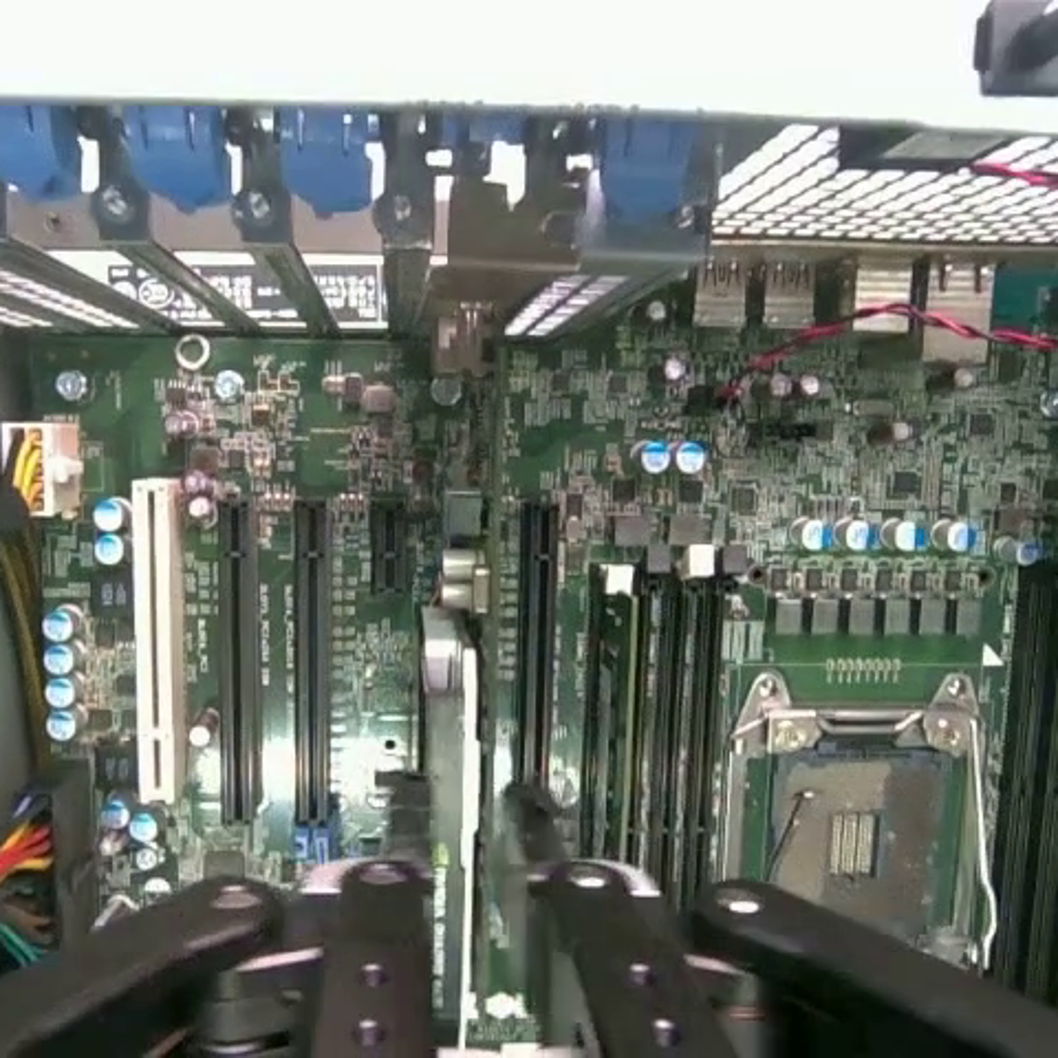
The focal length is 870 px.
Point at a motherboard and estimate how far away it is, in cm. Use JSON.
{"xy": [646, 574], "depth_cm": 22.6}
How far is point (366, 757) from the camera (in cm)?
24.4
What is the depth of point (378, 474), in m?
0.236
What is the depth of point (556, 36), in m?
0.083
